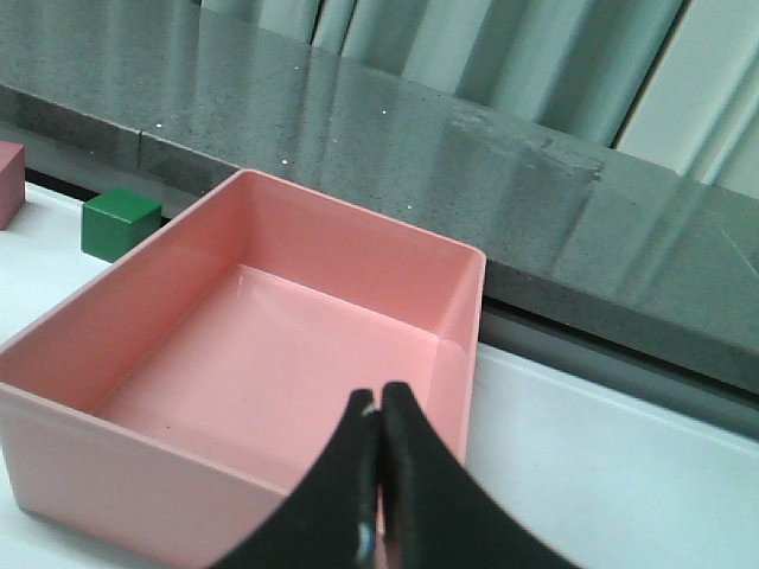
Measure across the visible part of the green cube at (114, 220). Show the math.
Actual size ≈ 7.1 cm
Opposite edges: (80, 245), (147, 198)
Size in the image = √((147 − 80)² + (245 − 198)²) = 82 px
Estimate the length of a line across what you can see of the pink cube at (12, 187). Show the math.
Actual size ≈ 7.0 cm
Opposite edges: (12, 142), (12, 218)
Size in the image = 218 − 142 = 76 px
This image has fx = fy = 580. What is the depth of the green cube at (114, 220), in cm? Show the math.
Depth = focal length × actual size / size in the image = 580 × 7.1 / 82 = 50.2 cm
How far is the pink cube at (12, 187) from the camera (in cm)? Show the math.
Depth = focal length × actual size / size in the image = 580 × 7.0 / 76 = 53.4 cm
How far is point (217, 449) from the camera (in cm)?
38.3
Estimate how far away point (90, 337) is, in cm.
35.7
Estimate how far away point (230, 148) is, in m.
0.587
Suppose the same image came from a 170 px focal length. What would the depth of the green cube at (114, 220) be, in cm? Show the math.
Depth = focal length × actual size / size in the image = 170 × 7.1 / 82 = 14.7 cm
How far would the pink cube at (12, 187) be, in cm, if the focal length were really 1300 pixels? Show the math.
Depth = focal length × actual size / size in the image = 1300 × 7.0 / 76 = 119.7 cm
